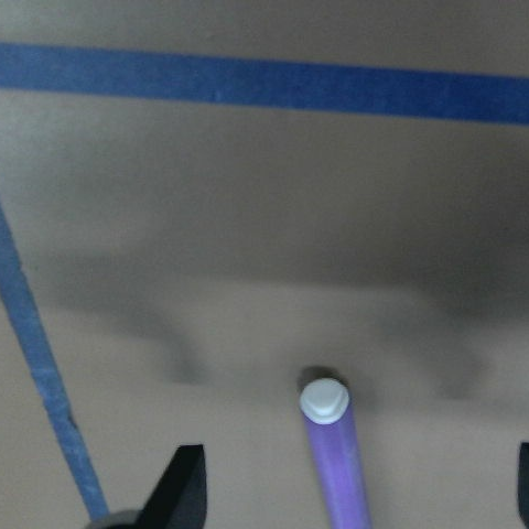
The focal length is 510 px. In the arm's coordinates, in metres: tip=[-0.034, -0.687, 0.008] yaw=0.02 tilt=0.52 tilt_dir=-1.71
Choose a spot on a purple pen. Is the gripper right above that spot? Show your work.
Purple pen: pixel (334, 459)
Going straight down, the gripper lands at: (365, 416)
Error right in the picture ~ -0.009 m
Error up in the picture ~ -0.011 m
Picture right, in the arm's axes = (cos(yaw), sin(yaw)) = (cos(0.02), sin(0.02)) = (1.000, 0.020)
Picture up, in the arm's axes = (-sin(yaw), cos(yaw)) = (-0.020, 1.000)
Move = error right * picture right + error up * picture up = -0.009 * (1.000, 0.020) + (-0.011) * (-0.020, 1.000) = (-0.009, -0.011) m
Target = tip + move = (-0.034, -0.687) + (-0.009, -0.011) = (-0.043, -0.698) m
Distance to move = sqrt((-0.009)**2 + (-0.011)**2) = 0.014 m
Lined up (within 0.02 m)? 0.014 < 0.02, so yes
